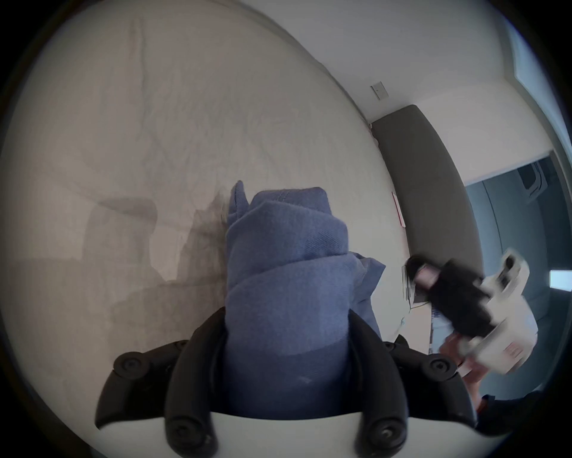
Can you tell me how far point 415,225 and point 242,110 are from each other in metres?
1.144

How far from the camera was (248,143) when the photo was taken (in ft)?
0.490

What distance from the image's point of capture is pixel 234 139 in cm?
13.8

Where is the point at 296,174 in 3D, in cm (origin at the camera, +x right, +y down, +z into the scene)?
(1.2, -6.5, 19.3)

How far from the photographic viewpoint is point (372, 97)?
986 millimetres

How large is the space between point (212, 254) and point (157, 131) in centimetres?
10.1

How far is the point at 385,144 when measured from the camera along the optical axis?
1106 mm

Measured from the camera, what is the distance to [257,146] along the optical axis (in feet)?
0.516

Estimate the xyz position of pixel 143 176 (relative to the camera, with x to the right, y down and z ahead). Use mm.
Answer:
(-91, -34, 79)

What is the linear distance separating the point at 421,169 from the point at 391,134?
41.1 cm

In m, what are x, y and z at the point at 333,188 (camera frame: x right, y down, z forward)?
(0.075, -0.065, 0.256)

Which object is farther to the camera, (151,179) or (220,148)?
(220,148)

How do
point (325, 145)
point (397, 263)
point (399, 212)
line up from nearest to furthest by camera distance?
point (325, 145) < point (397, 263) < point (399, 212)

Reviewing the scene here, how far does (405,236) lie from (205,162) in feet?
3.578

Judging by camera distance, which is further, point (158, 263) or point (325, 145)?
point (325, 145)

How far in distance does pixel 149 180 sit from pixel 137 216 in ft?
0.081

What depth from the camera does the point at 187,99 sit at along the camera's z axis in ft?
0.349

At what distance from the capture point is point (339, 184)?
0.278m

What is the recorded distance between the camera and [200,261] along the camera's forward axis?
0.323ft

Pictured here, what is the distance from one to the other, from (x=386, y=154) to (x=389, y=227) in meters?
0.902

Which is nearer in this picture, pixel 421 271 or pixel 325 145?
pixel 421 271

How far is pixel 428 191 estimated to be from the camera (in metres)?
0.834

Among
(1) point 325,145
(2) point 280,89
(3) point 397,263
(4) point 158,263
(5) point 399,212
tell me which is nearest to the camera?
(4) point 158,263
